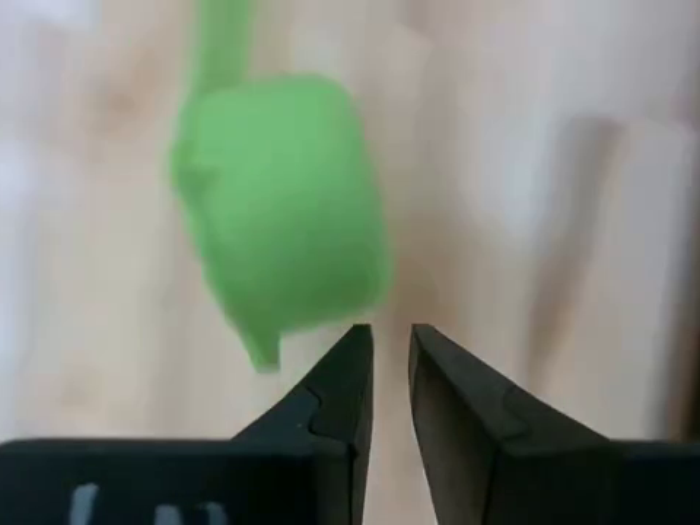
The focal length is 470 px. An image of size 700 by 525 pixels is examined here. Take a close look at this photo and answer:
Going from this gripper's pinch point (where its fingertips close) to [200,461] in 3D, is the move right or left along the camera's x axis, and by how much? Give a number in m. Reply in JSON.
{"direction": "left", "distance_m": 0.020}

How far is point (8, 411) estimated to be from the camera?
0.197 metres

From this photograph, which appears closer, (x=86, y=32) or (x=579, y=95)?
(x=579, y=95)

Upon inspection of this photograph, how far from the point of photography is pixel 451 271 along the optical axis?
166 mm

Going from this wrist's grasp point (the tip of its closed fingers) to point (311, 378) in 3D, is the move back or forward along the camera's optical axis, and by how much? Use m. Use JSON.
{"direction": "back", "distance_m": 0.032}

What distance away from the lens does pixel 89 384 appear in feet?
0.624

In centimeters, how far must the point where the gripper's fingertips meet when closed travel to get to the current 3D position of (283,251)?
7.5

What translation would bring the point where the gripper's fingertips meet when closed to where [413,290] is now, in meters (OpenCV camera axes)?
(0.013, -0.009, 0.059)

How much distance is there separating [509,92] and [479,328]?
8.1cm

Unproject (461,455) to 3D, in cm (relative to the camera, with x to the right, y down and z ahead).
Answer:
(1.7, 2.9, 7.0)

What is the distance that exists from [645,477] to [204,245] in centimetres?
16.7

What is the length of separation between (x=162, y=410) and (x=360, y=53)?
15.5cm

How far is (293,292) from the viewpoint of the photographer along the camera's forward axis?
0.567 ft

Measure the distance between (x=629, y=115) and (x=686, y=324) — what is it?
0.070 m

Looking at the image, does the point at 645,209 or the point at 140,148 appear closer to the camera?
the point at 645,209

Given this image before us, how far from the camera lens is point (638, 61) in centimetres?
15.4

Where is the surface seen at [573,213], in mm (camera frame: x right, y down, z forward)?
(75, -16, 158)

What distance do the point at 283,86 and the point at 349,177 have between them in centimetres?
4.2

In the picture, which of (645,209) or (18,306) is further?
(18,306)

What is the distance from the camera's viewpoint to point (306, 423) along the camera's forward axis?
0.062m

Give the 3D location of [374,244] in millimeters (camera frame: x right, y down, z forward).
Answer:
(9, -6, 169)

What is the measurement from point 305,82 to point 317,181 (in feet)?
0.121

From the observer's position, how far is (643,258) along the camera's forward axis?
155 mm

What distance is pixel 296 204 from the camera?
17.1 cm

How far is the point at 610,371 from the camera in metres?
0.158
